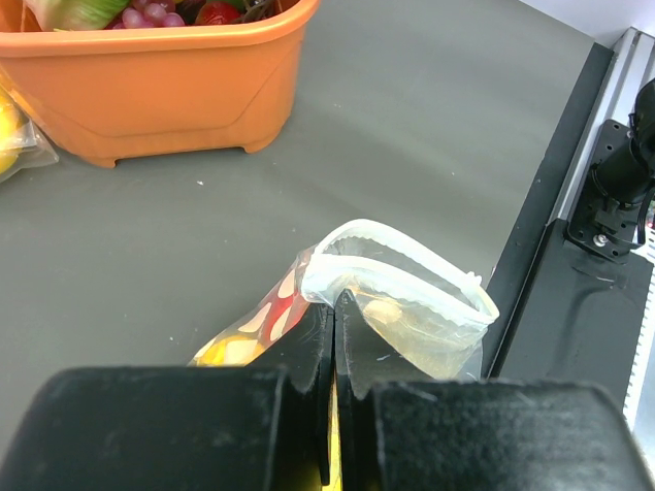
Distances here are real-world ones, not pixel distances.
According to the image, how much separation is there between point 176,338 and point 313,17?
0.43 m

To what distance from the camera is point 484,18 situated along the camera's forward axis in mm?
566

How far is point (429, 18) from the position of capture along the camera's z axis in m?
0.55

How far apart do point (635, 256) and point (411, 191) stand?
25.4cm

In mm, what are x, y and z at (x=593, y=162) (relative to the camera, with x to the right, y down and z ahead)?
(310, -97, 461)

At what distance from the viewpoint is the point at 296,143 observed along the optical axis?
17.35 inches

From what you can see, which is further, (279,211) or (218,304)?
(279,211)

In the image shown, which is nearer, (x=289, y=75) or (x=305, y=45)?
(x=289, y=75)

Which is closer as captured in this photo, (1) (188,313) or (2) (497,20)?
(1) (188,313)

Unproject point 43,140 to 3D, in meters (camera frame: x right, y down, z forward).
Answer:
(-0.256, -0.095, 0.363)

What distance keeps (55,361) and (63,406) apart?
36.4 cm

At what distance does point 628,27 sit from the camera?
58.3cm

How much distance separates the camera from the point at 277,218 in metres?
0.40

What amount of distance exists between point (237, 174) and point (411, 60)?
276 mm

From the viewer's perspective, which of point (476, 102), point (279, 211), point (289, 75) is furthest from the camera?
point (476, 102)

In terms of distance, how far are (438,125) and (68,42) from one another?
0.37m

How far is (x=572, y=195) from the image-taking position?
45.3 cm

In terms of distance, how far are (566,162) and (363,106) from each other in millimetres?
256

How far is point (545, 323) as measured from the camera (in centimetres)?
38.8

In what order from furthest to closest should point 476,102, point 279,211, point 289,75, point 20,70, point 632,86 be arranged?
point 632,86
point 476,102
point 279,211
point 289,75
point 20,70

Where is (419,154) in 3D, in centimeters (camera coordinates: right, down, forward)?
(10.4, -10.3, 45.5)

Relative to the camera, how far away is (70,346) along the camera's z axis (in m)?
0.33

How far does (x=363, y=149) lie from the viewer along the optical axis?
1.471 feet
